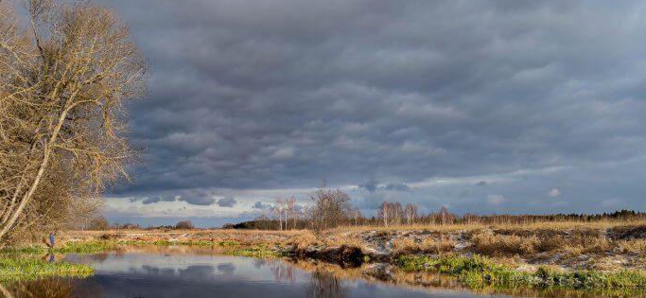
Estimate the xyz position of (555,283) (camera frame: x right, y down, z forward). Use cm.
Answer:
(959, 560, 2063)

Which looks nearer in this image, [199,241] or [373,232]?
[373,232]

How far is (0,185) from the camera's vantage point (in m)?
21.3

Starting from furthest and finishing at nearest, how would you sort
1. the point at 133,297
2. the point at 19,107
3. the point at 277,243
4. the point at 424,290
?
1. the point at 277,243
2. the point at 19,107
3. the point at 424,290
4. the point at 133,297

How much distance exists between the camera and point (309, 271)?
26608 millimetres

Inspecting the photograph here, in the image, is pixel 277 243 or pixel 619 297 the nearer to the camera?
pixel 619 297

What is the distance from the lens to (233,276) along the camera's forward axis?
917 inches

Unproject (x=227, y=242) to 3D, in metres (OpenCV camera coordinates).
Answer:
(-12.05, 11.75, 59.12)

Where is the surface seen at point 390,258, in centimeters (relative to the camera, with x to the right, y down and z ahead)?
(435, 725, 3189)

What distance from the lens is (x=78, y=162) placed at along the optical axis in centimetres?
2384

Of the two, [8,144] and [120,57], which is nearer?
[8,144]

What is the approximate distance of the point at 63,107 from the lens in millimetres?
23874

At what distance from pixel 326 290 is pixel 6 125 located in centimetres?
1629

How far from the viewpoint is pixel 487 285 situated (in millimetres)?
20495

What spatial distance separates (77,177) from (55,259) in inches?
264

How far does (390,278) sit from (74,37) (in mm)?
19793

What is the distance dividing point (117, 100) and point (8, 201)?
727 cm

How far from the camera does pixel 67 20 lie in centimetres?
2382

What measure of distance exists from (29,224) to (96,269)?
460 cm

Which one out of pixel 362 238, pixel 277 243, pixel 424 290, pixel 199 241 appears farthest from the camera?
pixel 199 241

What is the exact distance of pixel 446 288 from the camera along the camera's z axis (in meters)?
19.6

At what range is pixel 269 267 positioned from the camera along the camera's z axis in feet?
93.2

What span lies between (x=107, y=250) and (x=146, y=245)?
41.4ft
